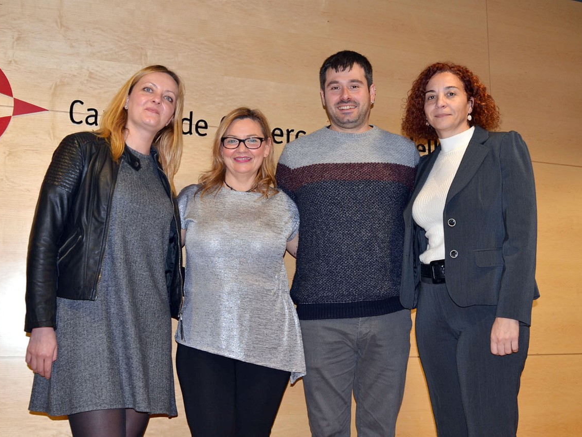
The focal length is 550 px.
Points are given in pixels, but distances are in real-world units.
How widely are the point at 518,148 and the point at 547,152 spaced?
1.80 meters

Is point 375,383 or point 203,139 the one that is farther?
point 203,139

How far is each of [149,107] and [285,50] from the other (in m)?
1.19

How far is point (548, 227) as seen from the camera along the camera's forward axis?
11.6ft

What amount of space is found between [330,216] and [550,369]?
2040 mm

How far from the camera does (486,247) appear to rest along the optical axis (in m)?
2.03

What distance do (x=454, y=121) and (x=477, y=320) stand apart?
840mm

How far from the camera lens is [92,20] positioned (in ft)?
9.17

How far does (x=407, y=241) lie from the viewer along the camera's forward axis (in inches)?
91.8

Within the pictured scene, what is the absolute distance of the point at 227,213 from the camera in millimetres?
2272

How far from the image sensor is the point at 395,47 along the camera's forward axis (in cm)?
339

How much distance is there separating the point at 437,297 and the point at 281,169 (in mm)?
954

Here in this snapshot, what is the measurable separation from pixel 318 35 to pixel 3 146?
181 centimetres

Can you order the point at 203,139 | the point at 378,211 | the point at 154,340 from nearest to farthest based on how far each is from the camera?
the point at 154,340 → the point at 378,211 → the point at 203,139

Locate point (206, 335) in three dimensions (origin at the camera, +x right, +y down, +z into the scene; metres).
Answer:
(-0.33, 0.45, 2.09)

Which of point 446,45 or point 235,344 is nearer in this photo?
point 235,344

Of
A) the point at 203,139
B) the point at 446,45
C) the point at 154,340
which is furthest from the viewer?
the point at 446,45

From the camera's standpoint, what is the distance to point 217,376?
2.07m

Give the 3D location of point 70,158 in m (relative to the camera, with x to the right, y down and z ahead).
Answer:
(-0.78, -0.21, 1.94)

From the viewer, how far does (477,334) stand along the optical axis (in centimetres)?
201

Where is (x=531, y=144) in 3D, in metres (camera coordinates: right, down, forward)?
(1.59, -0.49, 3.62)

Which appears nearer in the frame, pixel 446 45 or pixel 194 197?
pixel 194 197

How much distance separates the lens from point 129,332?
1.92m
